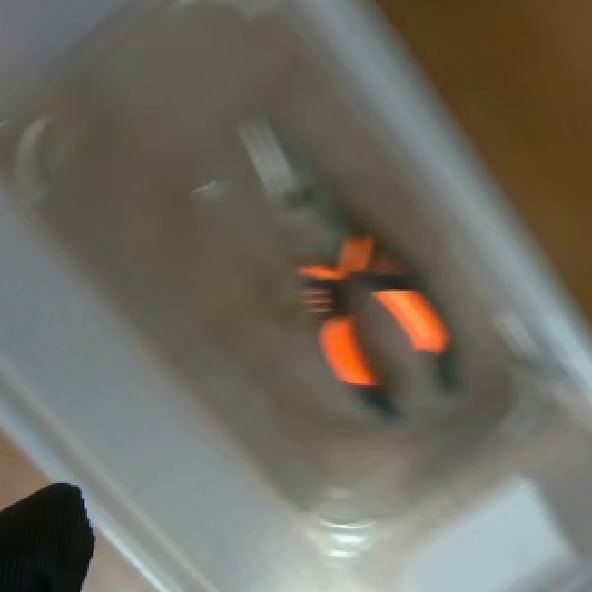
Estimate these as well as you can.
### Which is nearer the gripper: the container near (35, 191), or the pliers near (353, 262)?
the pliers

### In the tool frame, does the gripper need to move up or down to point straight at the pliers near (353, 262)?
down

